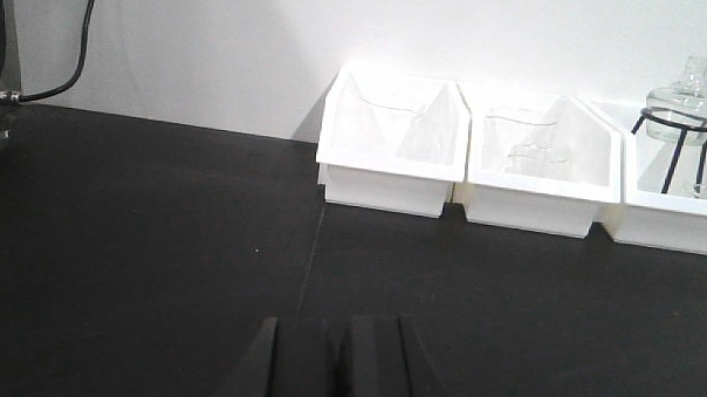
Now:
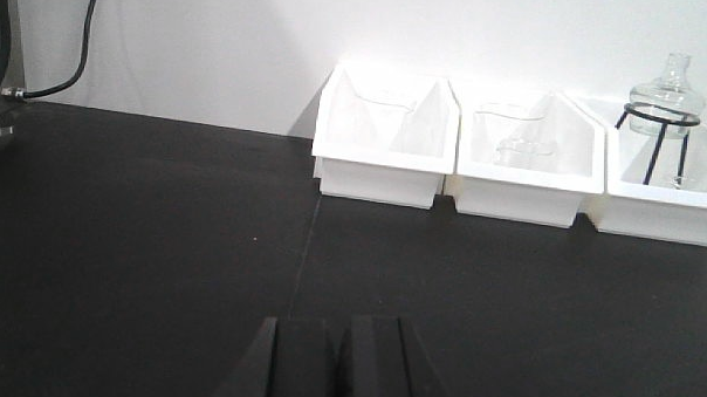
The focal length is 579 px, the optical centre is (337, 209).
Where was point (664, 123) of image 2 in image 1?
[683, 129]
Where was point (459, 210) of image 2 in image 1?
[469, 219]
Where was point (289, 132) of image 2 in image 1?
[293, 136]
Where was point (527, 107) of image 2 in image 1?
[539, 111]
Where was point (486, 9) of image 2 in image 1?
[497, 10]
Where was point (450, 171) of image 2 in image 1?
[459, 179]
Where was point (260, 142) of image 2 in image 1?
[263, 146]
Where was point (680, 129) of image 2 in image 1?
[699, 135]
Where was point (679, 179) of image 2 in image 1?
[698, 187]
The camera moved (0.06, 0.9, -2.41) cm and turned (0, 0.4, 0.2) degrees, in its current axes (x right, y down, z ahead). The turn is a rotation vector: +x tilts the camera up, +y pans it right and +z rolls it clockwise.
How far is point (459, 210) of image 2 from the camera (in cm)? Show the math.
Match in image 1: (469, 219)
Lens distortion: small
With the camera's turn undone = (469, 219) rotated by (0, -0.4, -0.2) degrees = (465, 219)
Disparity in y = 219 - 210 = 9 px, too small to triangulate
Depth by eye ≈ 65.9 cm
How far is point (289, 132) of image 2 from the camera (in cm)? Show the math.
Match in image 1: (293, 136)
Lens distortion: small
With the camera's turn undone = (293, 136) rotated by (0, -0.4, -0.2) degrees = (289, 136)
Disparity in y = 136 - 132 = 4 px, too small to triangulate
Depth by eye ≈ 84.5 cm
